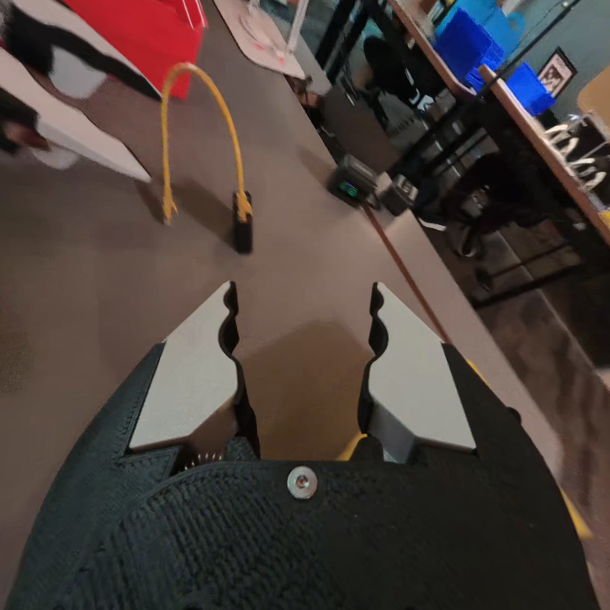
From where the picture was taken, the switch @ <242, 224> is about 28.7 cm away.
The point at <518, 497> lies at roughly 5.1 cm from the camera.
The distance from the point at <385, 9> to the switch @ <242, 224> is 214.9 cm.
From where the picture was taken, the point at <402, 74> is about 201.0 cm away.
